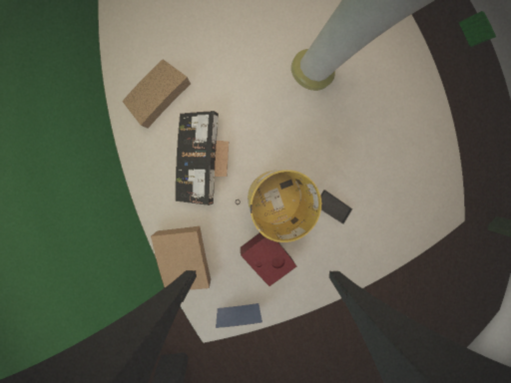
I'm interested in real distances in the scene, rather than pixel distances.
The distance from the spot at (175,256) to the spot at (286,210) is 23 centimeters.
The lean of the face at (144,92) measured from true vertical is 68 degrees.
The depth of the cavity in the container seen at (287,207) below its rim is 10 centimeters.
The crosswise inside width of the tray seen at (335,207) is 3 centimeters.
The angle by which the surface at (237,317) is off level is 90 degrees.
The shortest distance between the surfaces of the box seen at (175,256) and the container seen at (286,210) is 10 centimeters.
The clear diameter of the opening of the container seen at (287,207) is 10 centimeters.
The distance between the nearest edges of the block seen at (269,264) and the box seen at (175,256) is 7 centimeters.
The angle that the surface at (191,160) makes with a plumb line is 70 degrees.
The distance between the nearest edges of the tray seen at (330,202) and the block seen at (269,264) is 10 centimeters.
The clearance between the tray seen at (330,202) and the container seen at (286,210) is 3 centimeters.
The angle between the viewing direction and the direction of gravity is 8 degrees.
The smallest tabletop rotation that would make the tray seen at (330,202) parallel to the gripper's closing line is 31 degrees.
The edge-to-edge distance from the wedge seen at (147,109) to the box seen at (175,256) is 20 centimeters.
